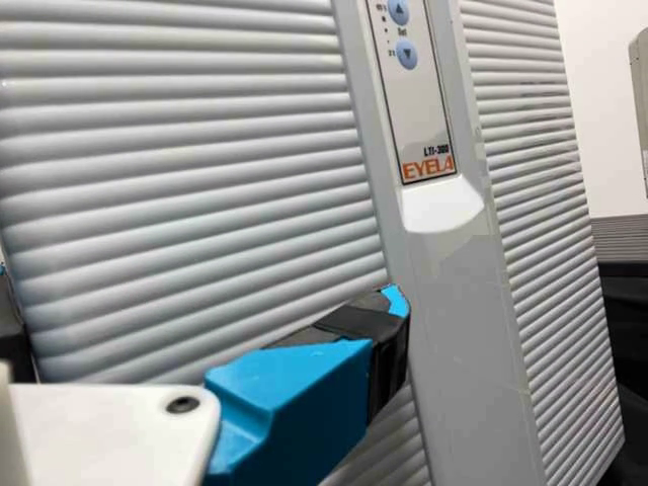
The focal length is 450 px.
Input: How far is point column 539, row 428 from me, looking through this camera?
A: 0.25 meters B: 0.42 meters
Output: A
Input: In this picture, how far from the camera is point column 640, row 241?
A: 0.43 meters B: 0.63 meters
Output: A
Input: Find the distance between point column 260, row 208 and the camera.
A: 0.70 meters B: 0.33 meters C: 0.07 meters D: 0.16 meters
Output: D
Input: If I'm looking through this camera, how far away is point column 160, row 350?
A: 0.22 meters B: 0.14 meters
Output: B
